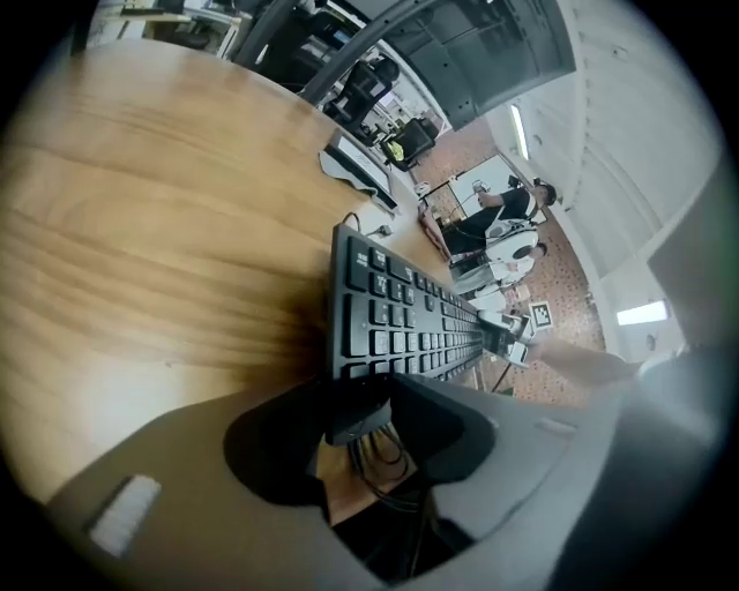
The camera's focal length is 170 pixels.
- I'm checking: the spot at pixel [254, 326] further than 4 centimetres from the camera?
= yep
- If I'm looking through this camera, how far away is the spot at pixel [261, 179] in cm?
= 12.3
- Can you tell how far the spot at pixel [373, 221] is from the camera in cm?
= 23.7
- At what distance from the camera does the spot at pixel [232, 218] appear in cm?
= 9.8
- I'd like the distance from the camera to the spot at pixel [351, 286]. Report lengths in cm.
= 10.3
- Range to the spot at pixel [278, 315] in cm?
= 10.5
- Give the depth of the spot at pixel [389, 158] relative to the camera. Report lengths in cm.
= 211.6
